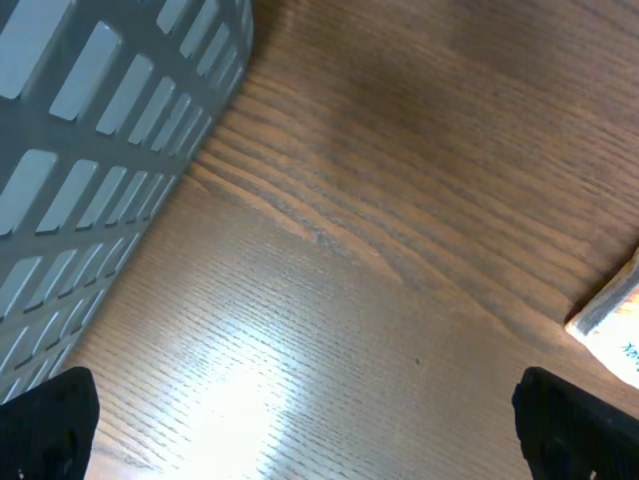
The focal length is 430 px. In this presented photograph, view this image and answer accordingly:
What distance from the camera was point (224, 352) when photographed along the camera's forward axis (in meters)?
0.279

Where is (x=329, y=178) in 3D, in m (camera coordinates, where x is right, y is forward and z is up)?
(0.006, 0.273, 0.039)

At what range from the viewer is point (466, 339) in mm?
271

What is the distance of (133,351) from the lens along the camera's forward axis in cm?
28.3

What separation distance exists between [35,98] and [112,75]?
3.2cm

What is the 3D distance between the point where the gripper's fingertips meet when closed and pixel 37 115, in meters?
0.099

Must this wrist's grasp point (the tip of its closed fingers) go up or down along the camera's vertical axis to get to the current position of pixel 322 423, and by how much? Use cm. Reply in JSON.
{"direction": "down", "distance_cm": 8.4}

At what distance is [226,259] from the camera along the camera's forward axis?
0.278 meters

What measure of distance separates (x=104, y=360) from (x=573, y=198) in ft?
1.041

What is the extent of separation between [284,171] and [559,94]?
0.174 meters

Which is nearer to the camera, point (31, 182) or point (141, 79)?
point (31, 182)

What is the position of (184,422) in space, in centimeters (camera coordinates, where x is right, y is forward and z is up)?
(-9.0, 28.2, -12.1)

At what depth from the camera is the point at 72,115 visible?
126 millimetres

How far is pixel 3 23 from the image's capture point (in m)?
0.086

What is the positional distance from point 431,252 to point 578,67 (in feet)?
0.464

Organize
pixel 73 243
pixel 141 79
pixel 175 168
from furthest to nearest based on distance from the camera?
pixel 175 168, pixel 73 243, pixel 141 79

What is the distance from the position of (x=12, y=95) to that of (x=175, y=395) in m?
0.230

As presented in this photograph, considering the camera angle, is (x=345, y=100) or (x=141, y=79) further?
(x=345, y=100)

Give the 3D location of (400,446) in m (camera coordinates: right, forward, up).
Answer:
(0.051, 0.275, -0.131)

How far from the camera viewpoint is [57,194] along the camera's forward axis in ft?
0.474

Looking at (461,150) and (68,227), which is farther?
(461,150)

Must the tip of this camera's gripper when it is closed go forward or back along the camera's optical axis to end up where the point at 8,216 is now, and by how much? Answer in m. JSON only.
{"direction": "forward", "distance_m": 0.030}

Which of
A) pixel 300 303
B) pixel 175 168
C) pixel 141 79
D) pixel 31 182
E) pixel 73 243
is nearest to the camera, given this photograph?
pixel 31 182

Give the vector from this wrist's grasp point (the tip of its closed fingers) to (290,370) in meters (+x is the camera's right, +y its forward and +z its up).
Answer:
(-0.014, 0.182, -0.050)

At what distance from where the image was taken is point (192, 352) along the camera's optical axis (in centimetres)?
28.0

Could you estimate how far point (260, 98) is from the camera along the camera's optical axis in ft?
0.901

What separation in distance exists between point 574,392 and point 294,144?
0.222 meters
